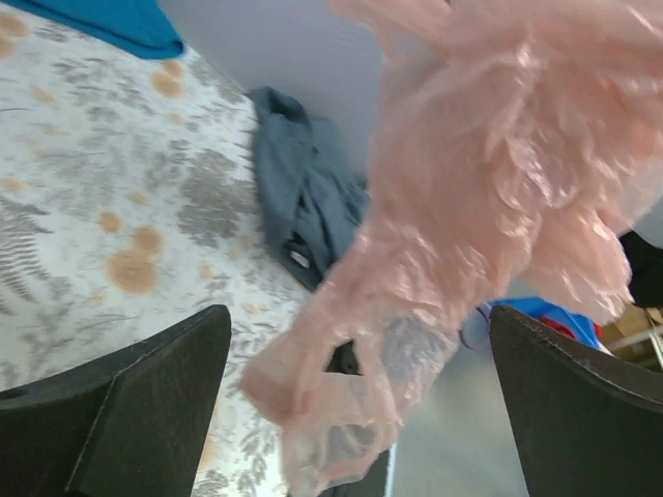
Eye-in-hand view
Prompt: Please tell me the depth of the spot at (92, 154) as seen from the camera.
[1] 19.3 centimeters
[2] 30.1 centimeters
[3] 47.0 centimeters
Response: [3] 47.0 centimeters

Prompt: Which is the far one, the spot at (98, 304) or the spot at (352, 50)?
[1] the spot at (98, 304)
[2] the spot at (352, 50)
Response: [2] the spot at (352, 50)

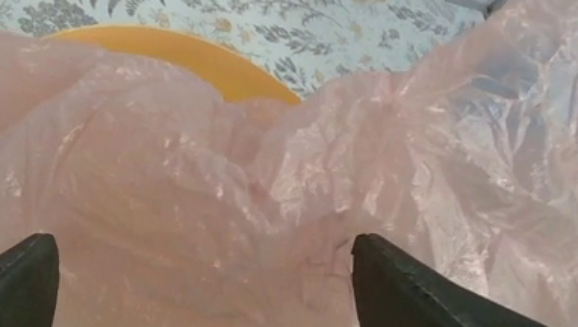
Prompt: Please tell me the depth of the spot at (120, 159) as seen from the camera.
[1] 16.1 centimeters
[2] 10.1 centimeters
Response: [1] 16.1 centimeters

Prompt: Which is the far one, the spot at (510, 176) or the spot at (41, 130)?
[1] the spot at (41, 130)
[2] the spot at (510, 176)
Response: [2] the spot at (510, 176)

